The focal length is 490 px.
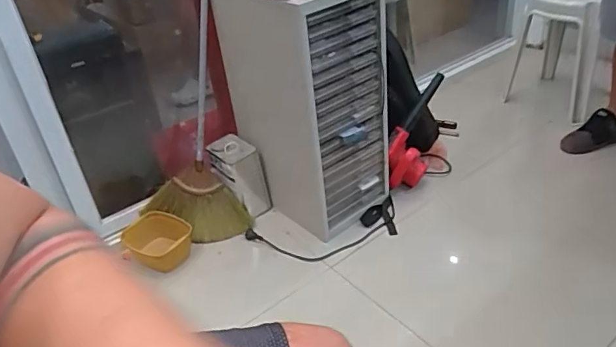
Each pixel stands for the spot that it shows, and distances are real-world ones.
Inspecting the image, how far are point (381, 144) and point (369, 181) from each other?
12.7 cm

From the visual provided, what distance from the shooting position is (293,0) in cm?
112.0

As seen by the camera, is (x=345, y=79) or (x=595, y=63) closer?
(x=345, y=79)

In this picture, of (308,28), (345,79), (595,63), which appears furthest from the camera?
(595,63)

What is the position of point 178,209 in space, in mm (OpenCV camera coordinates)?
(-408, 112, 1543)

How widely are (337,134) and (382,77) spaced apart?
19.2 cm

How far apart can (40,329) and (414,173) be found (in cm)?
142.7

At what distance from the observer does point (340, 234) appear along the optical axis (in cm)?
150.1

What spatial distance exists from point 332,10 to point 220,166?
2.029 ft

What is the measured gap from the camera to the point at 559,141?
179.1cm

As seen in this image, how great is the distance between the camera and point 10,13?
1.120m

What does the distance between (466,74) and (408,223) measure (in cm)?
99.3

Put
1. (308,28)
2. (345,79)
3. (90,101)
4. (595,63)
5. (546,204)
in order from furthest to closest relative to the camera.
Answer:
(595,63)
(546,204)
(90,101)
(345,79)
(308,28)

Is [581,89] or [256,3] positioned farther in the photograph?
[581,89]

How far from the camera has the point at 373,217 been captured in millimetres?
1518

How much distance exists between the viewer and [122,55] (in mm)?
1379

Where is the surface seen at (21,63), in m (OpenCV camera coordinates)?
(-0.696, -0.267, 1.170)

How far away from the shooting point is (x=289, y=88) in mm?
1305

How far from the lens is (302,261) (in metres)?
1.444

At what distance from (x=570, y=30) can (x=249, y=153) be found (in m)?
1.500

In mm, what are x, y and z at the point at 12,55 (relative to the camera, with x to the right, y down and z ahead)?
(-703, -282, 1147)

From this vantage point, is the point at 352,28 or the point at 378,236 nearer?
the point at 352,28

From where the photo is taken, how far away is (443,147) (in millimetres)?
1752
